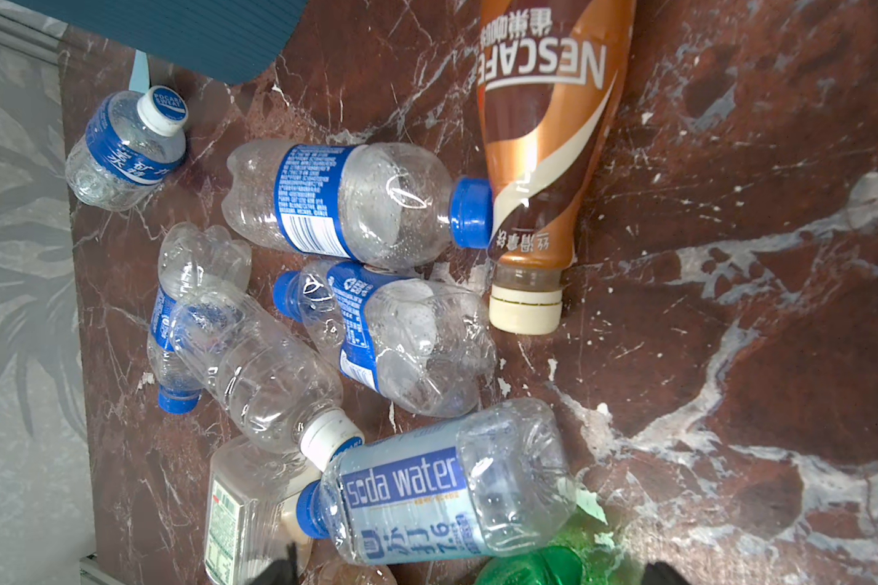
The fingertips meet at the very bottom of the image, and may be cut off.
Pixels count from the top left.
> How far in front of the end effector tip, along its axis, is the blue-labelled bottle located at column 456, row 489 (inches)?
2.4
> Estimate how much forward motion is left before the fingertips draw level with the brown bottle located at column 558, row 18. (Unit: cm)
10.7
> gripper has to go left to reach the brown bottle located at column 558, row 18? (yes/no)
no
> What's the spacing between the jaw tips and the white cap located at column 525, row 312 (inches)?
4.2
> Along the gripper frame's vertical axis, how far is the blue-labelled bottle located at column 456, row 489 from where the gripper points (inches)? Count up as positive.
-1.4
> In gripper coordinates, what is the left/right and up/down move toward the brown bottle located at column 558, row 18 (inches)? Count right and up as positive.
1.3, 4.6
